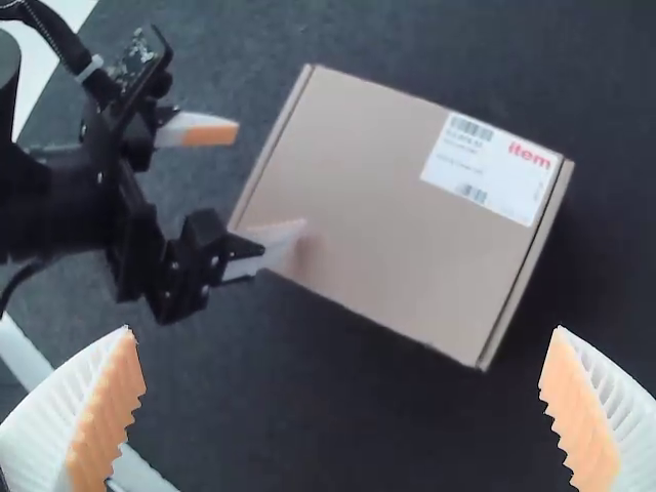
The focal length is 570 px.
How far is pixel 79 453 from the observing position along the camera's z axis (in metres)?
0.089

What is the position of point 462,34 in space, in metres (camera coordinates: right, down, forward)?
(0.101, -0.179, 0.410)

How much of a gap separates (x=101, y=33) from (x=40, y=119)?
0.393ft

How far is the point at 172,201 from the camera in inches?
18.18

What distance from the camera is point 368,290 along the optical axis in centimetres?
30.7

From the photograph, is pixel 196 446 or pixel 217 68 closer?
pixel 196 446

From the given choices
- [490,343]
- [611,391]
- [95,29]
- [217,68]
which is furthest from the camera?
[95,29]

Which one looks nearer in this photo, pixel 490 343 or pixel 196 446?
pixel 490 343

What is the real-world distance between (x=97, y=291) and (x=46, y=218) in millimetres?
249

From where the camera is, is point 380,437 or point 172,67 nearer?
point 380,437

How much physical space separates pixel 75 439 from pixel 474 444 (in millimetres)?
322

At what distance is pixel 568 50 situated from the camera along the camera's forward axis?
1.255ft

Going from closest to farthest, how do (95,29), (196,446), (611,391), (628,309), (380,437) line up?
1. (611,391)
2. (628,309)
3. (380,437)
4. (196,446)
5. (95,29)

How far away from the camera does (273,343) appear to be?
0.416 metres

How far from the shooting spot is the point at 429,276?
296 mm

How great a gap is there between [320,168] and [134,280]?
124 millimetres

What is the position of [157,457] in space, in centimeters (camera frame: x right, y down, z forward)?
(-15.2, 17.0, 43.1)

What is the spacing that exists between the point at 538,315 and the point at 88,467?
32.9 centimetres

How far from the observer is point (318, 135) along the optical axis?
1.080 feet

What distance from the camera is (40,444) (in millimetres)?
88

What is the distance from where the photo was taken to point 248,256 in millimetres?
297

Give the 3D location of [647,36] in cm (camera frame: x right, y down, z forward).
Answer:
(25.9, -18.4, 36.3)
